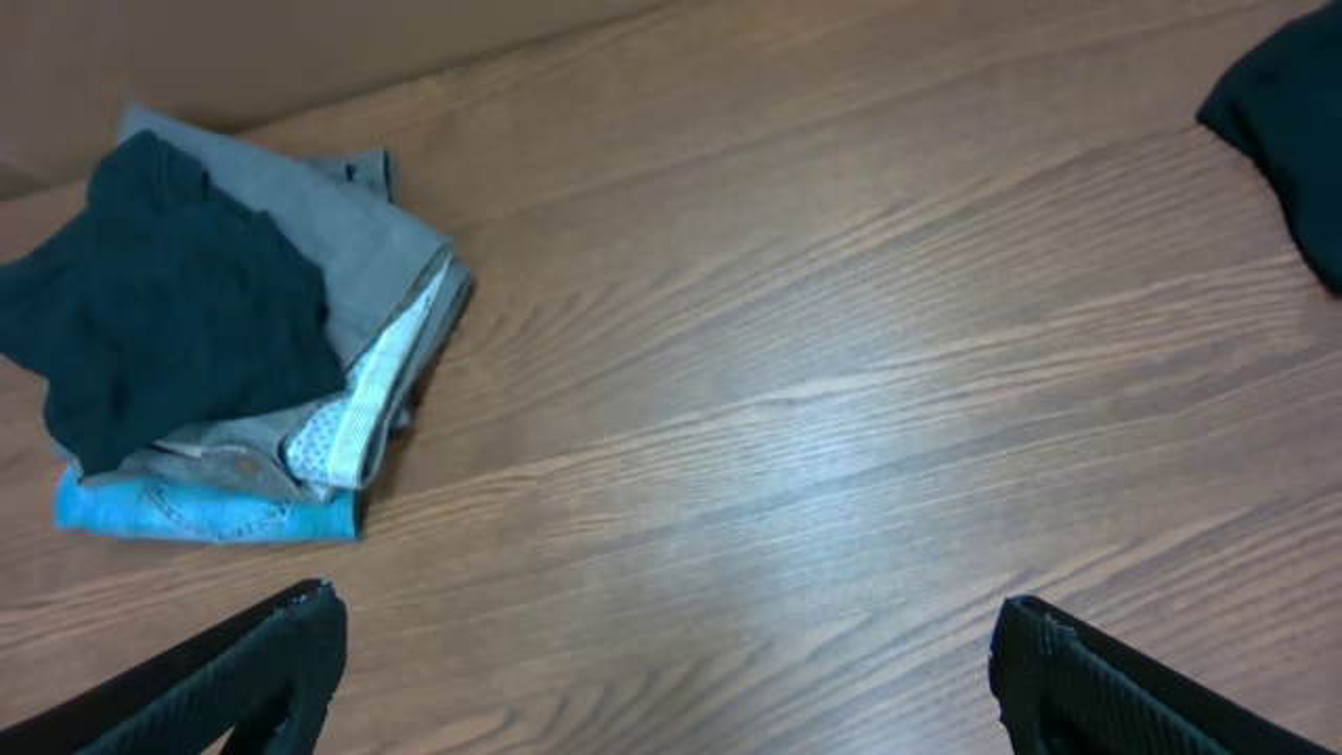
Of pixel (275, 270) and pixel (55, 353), pixel (275, 270) is lower.
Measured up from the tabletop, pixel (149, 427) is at 11.8 cm.
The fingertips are 38.8 cm off the tabletop.
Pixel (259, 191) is 9.6 cm above the tabletop.
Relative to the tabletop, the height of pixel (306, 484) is 6.6 cm.
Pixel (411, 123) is 0.0 cm above the tabletop.
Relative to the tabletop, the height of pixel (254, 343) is 11.4 cm.
